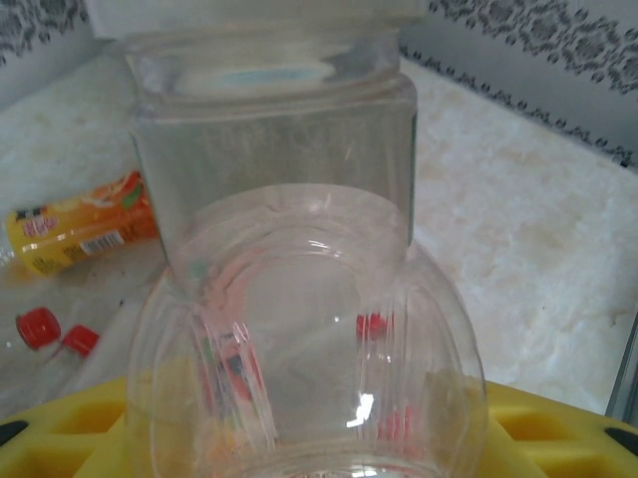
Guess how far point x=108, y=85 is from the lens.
Point x=108, y=85 sits about 50.1 cm away.

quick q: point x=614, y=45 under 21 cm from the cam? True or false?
False

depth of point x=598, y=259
Its depth is about 41.1 cm.

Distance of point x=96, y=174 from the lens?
That's 42.8 cm.

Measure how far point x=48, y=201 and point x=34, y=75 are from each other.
roughly 20.1 cm

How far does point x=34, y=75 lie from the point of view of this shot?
It's roughly 48.9 cm from the lens.

